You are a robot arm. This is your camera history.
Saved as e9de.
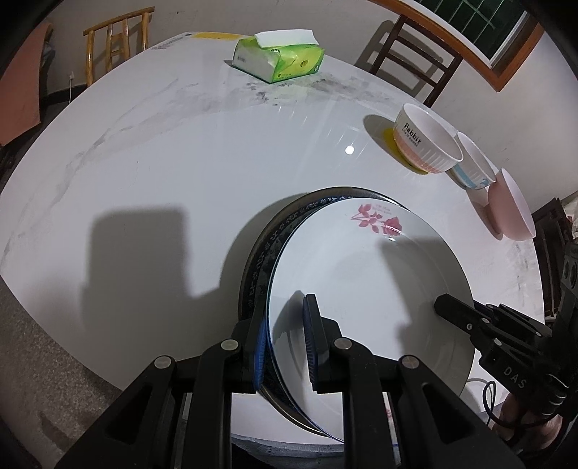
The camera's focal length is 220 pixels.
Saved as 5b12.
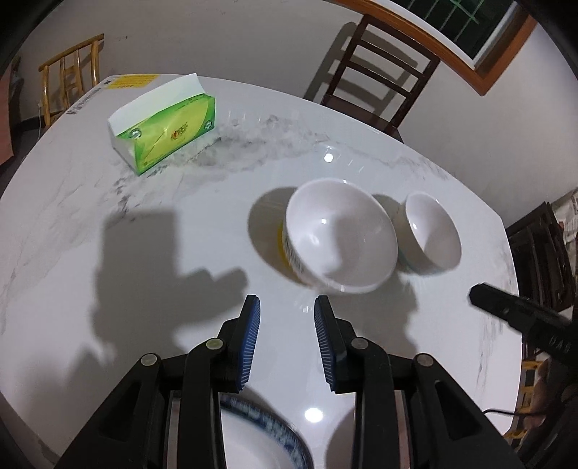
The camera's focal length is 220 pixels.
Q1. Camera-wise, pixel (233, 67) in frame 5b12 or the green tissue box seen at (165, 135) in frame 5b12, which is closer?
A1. The green tissue box seen at (165, 135) in frame 5b12

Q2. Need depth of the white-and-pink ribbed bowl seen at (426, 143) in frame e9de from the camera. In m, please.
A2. 0.234 meters

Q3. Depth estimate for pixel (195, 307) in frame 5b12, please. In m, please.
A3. 0.191 meters

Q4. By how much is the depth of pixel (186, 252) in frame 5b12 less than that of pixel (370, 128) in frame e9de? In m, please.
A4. 0.087 meters

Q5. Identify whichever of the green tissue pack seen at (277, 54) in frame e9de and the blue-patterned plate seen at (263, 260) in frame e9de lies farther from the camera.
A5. The green tissue pack

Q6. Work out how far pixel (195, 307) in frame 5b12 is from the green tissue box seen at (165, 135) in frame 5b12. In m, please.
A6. 0.201 meters

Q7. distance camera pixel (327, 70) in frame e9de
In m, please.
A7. 0.370 meters

